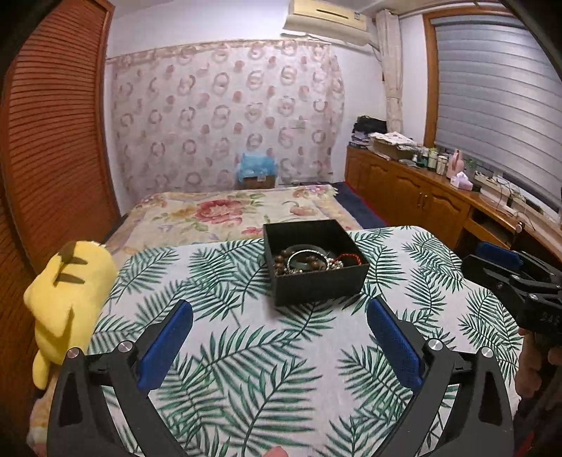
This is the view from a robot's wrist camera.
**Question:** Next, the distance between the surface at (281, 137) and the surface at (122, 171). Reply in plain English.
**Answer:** About 1.67 metres apart.

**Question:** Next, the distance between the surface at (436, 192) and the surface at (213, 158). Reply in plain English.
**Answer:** About 1.92 metres apart.

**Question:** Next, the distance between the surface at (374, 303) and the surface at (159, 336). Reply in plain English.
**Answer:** About 0.10 metres apart.

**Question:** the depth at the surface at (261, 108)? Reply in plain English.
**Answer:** It's roughly 1.79 metres from the lens.

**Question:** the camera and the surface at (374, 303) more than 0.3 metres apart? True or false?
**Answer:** false

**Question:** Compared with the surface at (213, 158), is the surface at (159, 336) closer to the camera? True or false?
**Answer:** true

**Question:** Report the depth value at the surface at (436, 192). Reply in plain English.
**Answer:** Around 1.17 metres.

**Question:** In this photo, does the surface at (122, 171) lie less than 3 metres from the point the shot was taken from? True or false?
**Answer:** true

